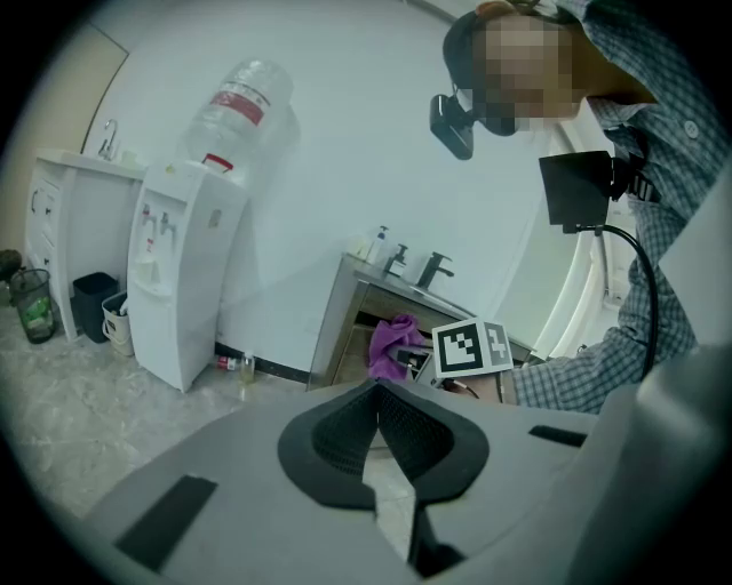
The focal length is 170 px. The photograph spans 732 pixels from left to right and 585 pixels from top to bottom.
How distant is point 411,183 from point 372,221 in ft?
0.86

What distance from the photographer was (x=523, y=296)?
1.14 metres

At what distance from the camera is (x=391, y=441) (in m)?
0.09

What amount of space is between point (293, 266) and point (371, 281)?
1.784 feet

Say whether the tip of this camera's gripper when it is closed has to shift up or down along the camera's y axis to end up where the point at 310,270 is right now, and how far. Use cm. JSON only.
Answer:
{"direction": "up", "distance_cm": 14.8}

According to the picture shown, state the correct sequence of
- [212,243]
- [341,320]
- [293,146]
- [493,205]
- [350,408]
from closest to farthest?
[350,408], [341,320], [212,243], [293,146], [493,205]

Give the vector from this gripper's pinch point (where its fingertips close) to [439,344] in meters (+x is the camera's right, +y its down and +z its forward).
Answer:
(0.080, 0.014, 0.097)

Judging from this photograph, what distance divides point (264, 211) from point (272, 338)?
1.942 ft

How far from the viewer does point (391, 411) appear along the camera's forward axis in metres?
0.09

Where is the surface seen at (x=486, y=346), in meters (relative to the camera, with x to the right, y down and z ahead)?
(0.129, 0.061, 0.166)

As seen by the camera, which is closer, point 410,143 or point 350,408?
point 350,408

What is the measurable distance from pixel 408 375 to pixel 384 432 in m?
0.21

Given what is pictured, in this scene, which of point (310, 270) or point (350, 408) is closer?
point (350, 408)

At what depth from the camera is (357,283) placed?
29.5 centimetres

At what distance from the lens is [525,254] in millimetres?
1008

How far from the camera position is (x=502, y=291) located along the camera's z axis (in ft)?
3.37

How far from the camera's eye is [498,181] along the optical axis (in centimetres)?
78.6

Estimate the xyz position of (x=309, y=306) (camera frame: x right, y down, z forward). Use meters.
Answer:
(-0.283, 0.070, 0.773)

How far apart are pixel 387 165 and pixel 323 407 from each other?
86.5 centimetres

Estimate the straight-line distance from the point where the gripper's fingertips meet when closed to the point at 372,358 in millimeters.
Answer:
214

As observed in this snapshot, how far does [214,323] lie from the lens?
0.66 m

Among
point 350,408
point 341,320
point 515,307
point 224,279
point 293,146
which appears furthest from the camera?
point 515,307

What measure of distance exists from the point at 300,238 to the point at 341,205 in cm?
22.5

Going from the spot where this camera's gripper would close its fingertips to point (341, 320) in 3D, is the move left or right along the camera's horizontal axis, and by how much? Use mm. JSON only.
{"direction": "left", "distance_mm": 65}

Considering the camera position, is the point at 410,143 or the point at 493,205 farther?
the point at 493,205

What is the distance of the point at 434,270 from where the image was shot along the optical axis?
2.583ft

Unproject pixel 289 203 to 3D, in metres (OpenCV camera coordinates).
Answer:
(-0.337, -0.368, 0.639)
